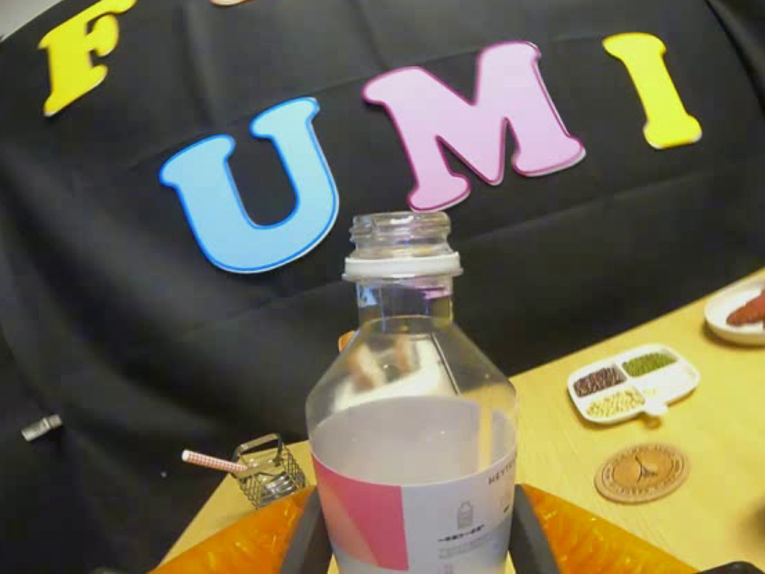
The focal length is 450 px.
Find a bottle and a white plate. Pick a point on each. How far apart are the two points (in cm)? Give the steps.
Bottle: pixel (411, 408), depth ≈ 10.6 cm
White plate: pixel (750, 336), depth ≈ 50.9 cm
Offset across the image ≈ 44.6 cm
Depth offset = 50.9 - 10.6 = 40.3 cm
Distance = sqrt(offset across the image^2 + depth offset^2) = sqrt(44.6^2 + 40.3^2) = 60.1 cm
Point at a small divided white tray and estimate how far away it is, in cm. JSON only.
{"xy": [632, 387], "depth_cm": 52.3}
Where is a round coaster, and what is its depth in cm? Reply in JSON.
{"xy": [645, 470], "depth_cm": 37.5}
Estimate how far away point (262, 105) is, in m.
0.724
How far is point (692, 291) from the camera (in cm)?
88.4
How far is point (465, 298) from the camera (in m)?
0.810
